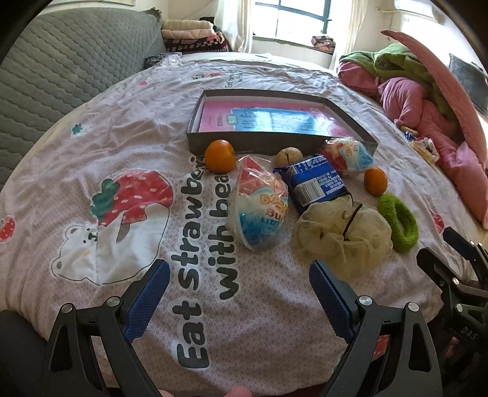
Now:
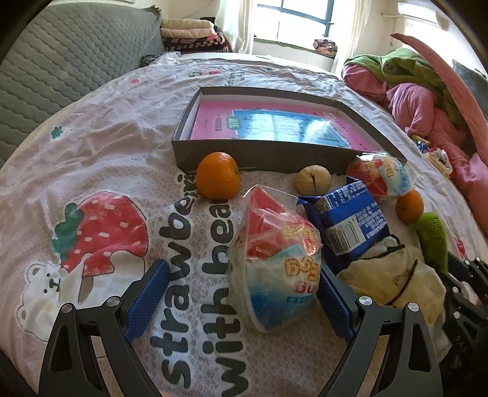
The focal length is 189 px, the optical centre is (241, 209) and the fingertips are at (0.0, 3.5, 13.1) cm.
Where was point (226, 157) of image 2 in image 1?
[225, 143]
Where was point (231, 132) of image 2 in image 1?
[230, 127]
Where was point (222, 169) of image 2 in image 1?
[223, 151]
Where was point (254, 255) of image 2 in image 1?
[242, 192]
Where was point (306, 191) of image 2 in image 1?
[283, 165]
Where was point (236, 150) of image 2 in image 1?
[234, 139]
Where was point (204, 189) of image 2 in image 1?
[210, 166]
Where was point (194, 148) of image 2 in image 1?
[202, 138]
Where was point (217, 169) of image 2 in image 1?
[219, 151]
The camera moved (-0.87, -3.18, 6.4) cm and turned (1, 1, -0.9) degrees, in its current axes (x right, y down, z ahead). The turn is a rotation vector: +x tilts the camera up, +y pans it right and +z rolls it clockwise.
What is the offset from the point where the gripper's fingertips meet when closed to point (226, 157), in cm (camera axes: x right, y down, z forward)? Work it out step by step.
In image 1: (225, 143)
Lens distortion: too large to triangulate
Estimated depth ~ 14.7 cm
Right of the camera ~ -1.2 cm
Down from the camera ~ -4.2 cm
From the fingertips = (right, down, depth) - fingertips = (-1.2, -4.2, 14.7) - (0.0, 3.5, 13.1) = (-1.2, -7.7, 1.6) cm
Would the fingertips close on that exact spot? no
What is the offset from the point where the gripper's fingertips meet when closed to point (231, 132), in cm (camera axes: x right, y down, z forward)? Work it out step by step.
In image 1: (230, 127)
Lens distortion: small
With the camera's turn undone = (230, 127) rotated by (-1, -1, 0.9) degrees = (228, 131)
Shift in x = 228 - 231 = -3 px, too small to triangulate
Estimated depth ~ 23.1 cm
Right of the camera ~ -1.2 cm
Down from the camera ~ -10.0 cm
From the fingertips = (right, down, depth) - fingertips = (-1.2, -10.0, 23.1) - (0.0, 3.5, 13.1) = (-1.2, -13.5, 10.0) cm
Would the fingertips close on that exact spot? no
